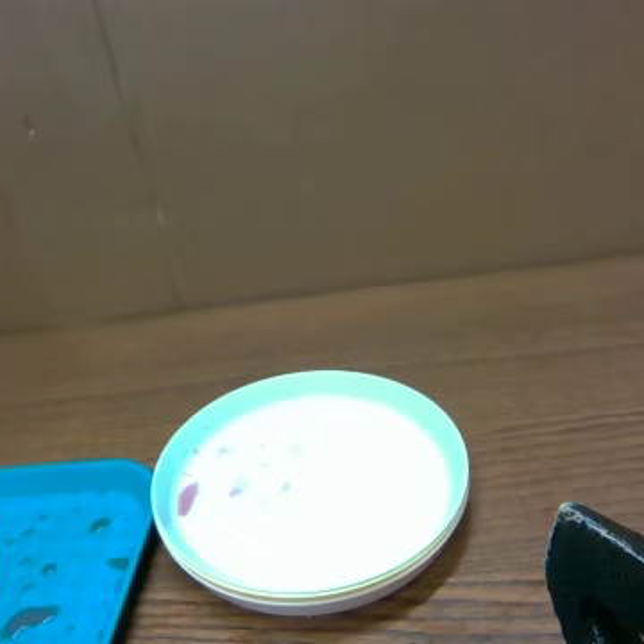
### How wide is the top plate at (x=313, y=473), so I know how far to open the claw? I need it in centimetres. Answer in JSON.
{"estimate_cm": 18.2}

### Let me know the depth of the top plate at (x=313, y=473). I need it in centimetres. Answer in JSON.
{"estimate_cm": 36.2}

